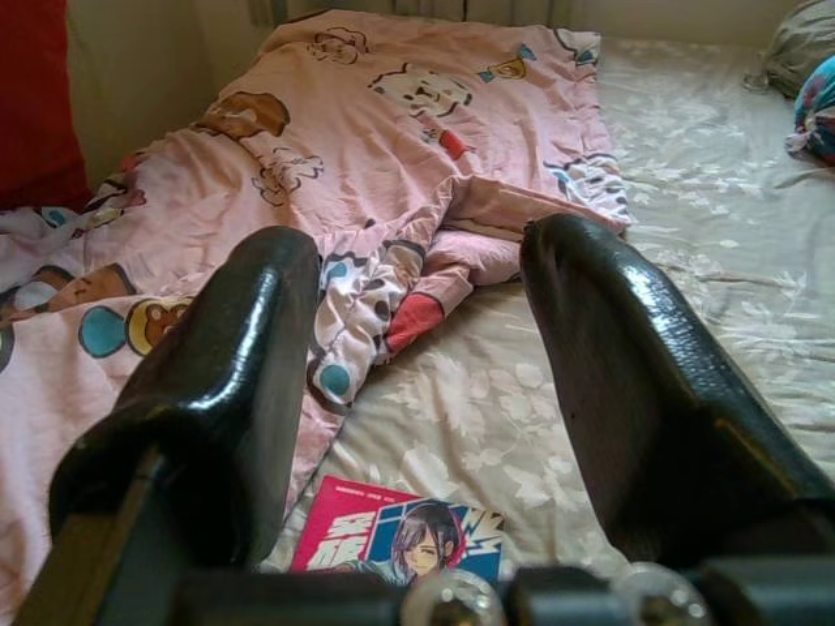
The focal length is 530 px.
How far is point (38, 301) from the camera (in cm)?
54.3
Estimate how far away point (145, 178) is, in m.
0.710
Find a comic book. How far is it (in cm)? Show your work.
Position in the image: (393, 535)
Edges: (306, 523), (501, 546)
Size in pixels = √((501 − 306)² + (546 − 523)²) = 196 px
Physical size ≈ 15.0 cm
Depth = focal length × physical size ÷ size in pixels = 530 × 15.0 ÷ 196 = 40.6 cm
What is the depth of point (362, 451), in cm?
45.4
